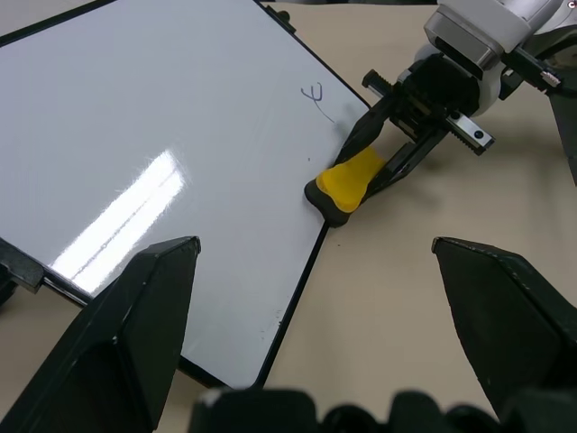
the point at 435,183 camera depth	266 mm
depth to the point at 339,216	231 mm
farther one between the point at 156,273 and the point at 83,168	the point at 83,168
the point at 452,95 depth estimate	231 mm
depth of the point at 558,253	229 mm
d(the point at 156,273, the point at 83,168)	113 mm
